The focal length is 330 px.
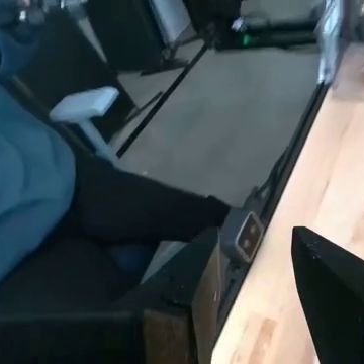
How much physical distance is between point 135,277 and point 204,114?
4.073 feet

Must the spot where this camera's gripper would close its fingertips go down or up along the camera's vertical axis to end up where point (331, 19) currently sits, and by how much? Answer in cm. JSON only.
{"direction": "up", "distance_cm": 29.0}

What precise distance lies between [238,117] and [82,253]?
1179 mm

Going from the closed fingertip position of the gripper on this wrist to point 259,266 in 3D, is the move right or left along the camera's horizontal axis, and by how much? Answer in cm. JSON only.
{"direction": "right", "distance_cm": 6.0}

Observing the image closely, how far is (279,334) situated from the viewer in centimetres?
30.4

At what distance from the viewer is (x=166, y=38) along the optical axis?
268.1 centimetres

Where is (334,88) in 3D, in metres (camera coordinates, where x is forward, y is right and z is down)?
(0.503, 0.247, -0.152)

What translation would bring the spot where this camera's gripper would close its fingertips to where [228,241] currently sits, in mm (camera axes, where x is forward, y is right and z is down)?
(225, 22, 42)

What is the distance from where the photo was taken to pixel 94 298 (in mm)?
691

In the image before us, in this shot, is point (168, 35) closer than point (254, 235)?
No

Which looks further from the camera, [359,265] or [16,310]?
[16,310]

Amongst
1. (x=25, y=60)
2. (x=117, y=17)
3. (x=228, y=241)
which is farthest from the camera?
(x=117, y=17)

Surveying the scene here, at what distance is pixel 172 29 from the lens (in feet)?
8.873

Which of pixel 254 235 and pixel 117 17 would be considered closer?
pixel 254 235

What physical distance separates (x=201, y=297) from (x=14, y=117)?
76.6 centimetres

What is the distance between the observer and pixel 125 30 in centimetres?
249.3

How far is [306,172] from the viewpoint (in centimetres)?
41.0

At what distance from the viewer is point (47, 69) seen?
1.725m

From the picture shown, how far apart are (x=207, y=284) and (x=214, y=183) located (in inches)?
55.76

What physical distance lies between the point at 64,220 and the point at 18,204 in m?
0.129

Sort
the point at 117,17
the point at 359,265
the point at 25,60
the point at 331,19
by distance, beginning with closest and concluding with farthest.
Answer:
1. the point at 359,265
2. the point at 331,19
3. the point at 25,60
4. the point at 117,17

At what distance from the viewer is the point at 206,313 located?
76 mm

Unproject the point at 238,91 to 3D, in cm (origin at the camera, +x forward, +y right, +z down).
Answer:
(187.4, 32.9, -52.2)

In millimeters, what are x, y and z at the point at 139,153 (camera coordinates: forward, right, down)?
(1879, -228, -159)

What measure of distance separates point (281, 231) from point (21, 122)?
2.021 ft

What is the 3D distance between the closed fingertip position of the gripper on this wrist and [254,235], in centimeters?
25.5

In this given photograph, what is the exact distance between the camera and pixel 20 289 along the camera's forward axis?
2.306 ft
